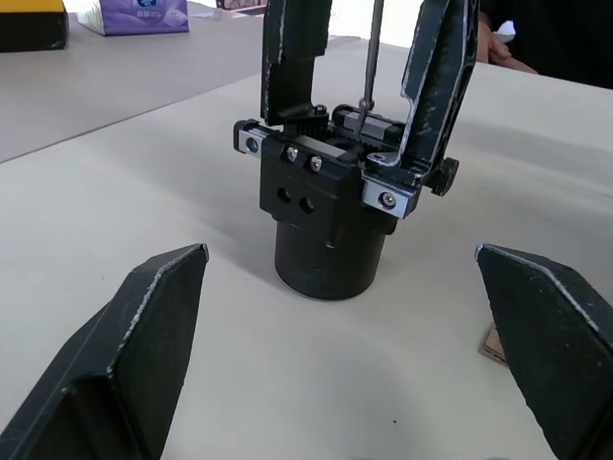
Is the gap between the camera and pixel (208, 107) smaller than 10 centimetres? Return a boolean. False
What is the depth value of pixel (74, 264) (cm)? 17.2 centimetres.
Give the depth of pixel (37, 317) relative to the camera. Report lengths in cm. 14.7 centimetres.
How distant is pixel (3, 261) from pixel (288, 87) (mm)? 141 millimetres.
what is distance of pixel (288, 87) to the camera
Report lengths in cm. 15.2 centimetres.
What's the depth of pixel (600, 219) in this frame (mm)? 242 millimetres.
